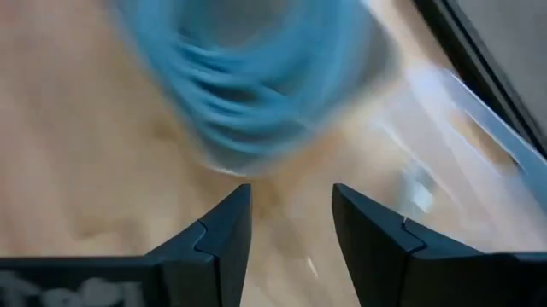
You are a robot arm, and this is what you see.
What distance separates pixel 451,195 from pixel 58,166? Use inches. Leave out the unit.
12.5
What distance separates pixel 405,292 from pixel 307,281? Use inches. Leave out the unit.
6.3
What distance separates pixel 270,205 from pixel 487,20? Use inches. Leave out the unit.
11.0
